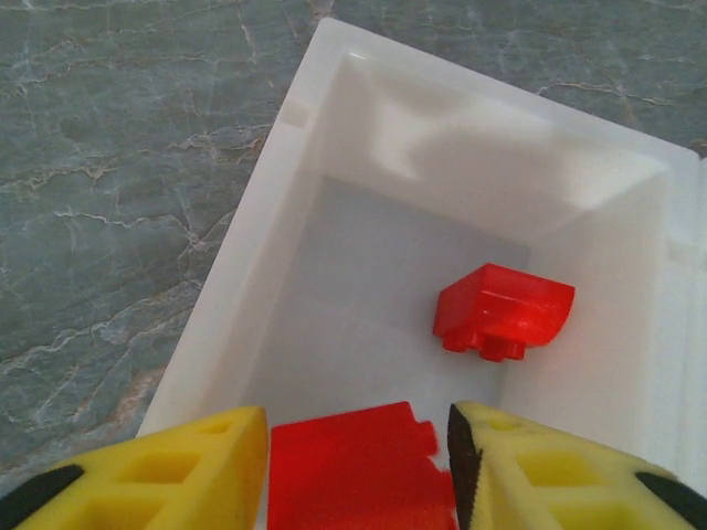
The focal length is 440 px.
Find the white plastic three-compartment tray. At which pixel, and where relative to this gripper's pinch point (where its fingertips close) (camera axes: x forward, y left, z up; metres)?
[232,282], offset (0.008, 0.028, 0.031)

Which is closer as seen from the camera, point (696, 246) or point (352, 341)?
point (696, 246)

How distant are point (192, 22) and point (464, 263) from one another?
0.174m

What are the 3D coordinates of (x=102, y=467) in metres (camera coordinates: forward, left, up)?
(0.066, 0.038, -0.031)

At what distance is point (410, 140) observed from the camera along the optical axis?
150 mm

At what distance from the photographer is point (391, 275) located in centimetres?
18.6

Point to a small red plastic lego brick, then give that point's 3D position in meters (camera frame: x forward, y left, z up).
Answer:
(356, 469), at (0.099, -0.002, -0.047)

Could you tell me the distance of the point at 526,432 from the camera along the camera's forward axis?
0.248ft

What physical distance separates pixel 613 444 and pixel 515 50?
20.3 centimetres

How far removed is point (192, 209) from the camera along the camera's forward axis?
0.185m

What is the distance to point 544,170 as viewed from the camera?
0.469ft

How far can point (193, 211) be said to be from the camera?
7.29 inches

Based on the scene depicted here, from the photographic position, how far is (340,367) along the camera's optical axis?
17.4 cm

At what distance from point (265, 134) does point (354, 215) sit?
0.057 metres

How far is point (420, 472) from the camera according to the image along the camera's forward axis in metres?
0.101

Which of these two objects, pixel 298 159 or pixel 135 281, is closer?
pixel 298 159

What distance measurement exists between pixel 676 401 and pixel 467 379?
0.080 meters

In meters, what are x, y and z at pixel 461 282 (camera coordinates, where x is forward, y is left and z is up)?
(0.161, -0.042, -0.006)

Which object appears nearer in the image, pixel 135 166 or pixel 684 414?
pixel 684 414
